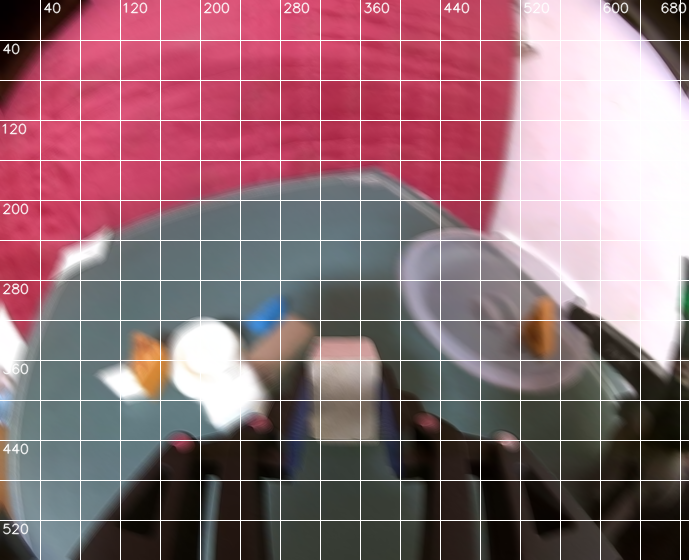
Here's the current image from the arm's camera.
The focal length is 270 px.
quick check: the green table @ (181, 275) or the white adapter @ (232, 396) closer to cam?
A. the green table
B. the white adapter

B. the white adapter

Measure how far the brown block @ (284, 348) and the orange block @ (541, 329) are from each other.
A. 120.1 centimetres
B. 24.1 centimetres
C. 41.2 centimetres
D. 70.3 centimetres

B. 24.1 centimetres

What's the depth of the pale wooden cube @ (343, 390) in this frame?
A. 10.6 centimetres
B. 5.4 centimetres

A. 10.6 centimetres

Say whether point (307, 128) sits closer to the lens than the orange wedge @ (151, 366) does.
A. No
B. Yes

A. No

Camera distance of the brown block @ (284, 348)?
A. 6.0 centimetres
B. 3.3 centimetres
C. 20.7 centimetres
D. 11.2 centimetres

C. 20.7 centimetres

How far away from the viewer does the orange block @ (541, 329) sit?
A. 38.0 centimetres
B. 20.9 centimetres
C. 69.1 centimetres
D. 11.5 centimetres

B. 20.9 centimetres

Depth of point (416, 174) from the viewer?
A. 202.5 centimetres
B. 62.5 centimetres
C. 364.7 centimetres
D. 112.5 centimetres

B. 62.5 centimetres

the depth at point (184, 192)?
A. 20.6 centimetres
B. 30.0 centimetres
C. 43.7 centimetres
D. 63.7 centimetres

C. 43.7 centimetres

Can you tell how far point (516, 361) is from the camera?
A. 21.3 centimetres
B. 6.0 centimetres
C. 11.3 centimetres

A. 21.3 centimetres

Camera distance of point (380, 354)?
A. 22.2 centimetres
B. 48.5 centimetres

A. 22.2 centimetres

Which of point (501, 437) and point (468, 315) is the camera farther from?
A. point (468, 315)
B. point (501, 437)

A. point (468, 315)

